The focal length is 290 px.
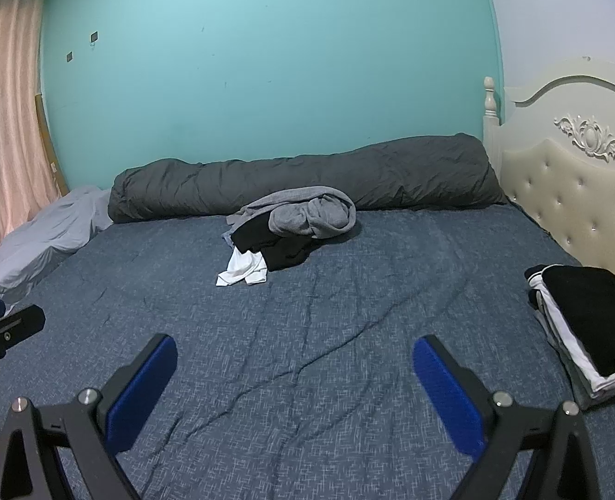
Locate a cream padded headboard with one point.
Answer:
(592, 197)

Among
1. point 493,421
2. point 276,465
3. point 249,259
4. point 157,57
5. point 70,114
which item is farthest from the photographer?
point 70,114

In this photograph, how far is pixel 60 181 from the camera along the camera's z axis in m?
1.471

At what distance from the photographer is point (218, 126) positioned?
4.282 ft

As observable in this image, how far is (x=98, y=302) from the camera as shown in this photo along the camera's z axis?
0.689 metres

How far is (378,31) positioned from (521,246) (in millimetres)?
1086

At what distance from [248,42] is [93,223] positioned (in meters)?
1.183

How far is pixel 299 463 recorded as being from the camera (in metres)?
0.340

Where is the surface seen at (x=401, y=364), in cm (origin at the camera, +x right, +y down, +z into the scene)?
(18.0, 21.5, 48.9)

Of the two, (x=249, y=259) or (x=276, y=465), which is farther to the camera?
(x=249, y=259)

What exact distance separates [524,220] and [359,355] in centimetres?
86.9

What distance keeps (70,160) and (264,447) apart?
2.165 metres

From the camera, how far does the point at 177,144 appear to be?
1363 mm

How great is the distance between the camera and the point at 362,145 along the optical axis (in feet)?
4.236

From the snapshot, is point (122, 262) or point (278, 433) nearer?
point (278, 433)

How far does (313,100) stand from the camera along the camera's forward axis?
1210 millimetres

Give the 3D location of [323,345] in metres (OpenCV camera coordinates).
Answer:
(0.033, 0.193, 0.552)

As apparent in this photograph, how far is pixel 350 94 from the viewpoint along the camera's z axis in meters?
1.176
